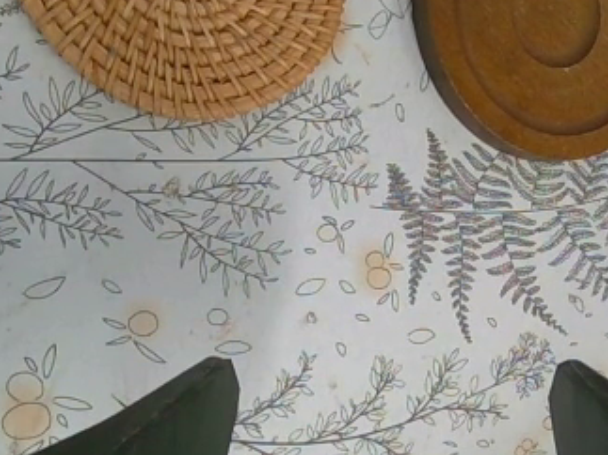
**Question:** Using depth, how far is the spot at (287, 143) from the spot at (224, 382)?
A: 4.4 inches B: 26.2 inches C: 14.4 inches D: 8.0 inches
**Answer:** A

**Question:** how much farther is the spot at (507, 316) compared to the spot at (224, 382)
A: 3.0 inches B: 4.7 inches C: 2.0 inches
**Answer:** B

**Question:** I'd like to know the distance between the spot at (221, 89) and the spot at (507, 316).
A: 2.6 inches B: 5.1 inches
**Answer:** B

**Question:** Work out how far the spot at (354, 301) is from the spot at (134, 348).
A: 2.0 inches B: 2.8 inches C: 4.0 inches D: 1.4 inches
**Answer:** B

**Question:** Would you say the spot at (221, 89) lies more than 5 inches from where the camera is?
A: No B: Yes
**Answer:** B

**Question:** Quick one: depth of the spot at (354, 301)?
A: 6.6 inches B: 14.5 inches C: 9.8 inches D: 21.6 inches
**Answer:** C

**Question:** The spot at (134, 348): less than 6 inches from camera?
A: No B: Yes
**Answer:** A

